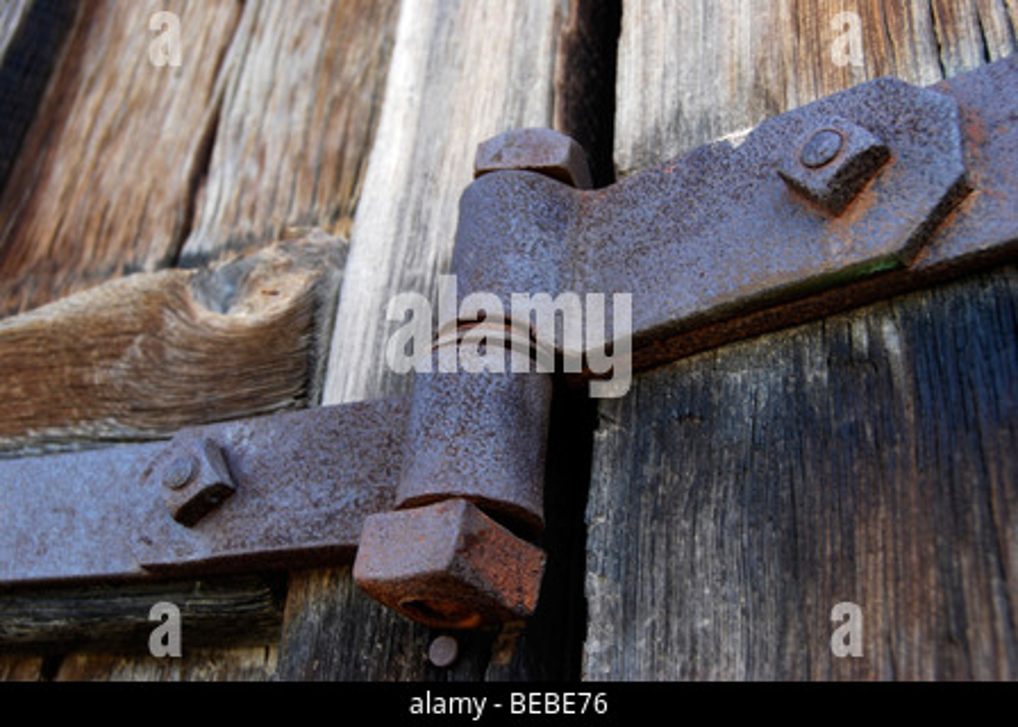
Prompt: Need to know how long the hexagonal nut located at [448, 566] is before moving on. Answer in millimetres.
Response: approx. 48 mm

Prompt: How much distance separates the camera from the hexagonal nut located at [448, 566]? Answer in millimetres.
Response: approx. 398 mm

